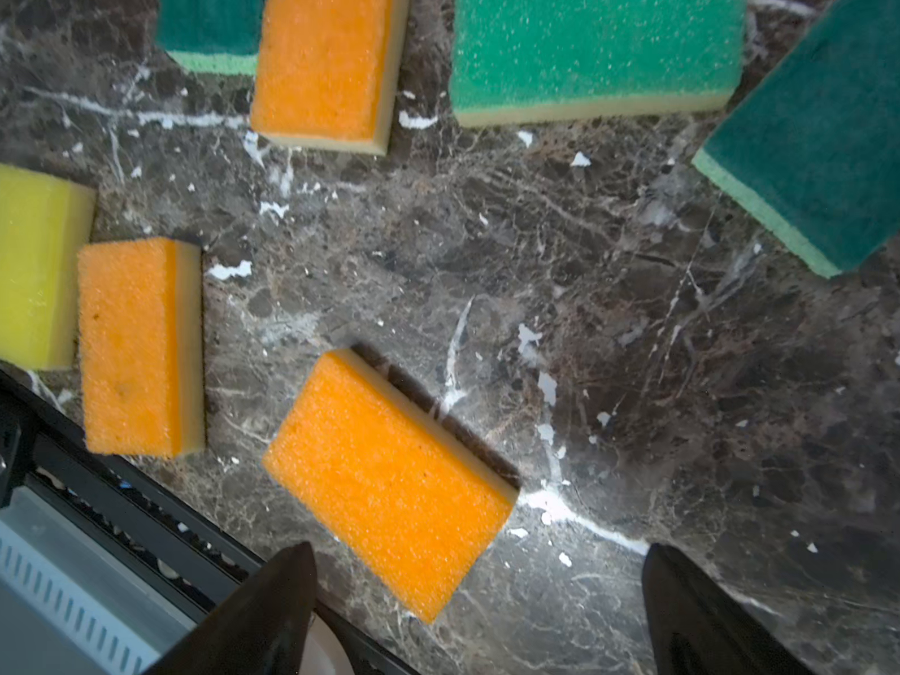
Cutting a taut straight cable from the camera to each object, which object, the dark green sponge at (892, 95) or the yellow sponge at (34, 220), gets the shorter cable?
=> The dark green sponge
If the wrist rolled 180 degrees so the camera is upside down, would the skewed orange sponge at (384, 476) show up to the left or right of the dark green sponge at (892, 95)?
=> Right
If the arm adds an item to the right end of the row formed by the skewed orange sponge at (384, 476) and the dark green sponge at (892, 95), which one does it go next to, the skewed orange sponge at (384, 476) or the dark green sponge at (892, 95)?
=> The dark green sponge
Which side of the image, left or right, is farther from the yellow sponge at (34, 220)?
=> Right
Suppose the camera faces due south. Is the yellow sponge at (34, 220) on the east or west side of the angled green sponge at (550, 60)?
=> East
